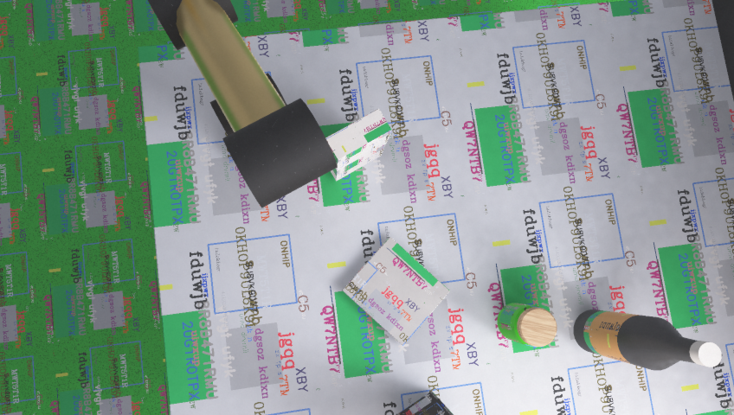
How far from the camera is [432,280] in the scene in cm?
95.1

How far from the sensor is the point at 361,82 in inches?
39.69

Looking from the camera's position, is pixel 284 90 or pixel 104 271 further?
pixel 104 271

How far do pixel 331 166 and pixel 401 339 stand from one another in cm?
44.0

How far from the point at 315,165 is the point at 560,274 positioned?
0.594 m

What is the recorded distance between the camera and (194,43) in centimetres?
67.8

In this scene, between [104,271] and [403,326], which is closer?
[403,326]

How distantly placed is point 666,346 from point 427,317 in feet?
1.183

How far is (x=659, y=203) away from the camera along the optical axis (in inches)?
40.11

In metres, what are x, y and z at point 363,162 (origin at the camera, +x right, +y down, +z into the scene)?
(-0.007, -0.078, 0.948)

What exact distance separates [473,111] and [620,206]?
0.320 metres

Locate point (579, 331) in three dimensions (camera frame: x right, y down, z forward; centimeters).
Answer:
(36.8, 21.5, 95.4)

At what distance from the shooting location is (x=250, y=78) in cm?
62.8

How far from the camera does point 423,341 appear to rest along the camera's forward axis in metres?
0.957

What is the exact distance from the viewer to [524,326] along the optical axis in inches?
33.81

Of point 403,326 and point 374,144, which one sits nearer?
point 374,144

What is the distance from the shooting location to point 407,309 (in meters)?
0.942
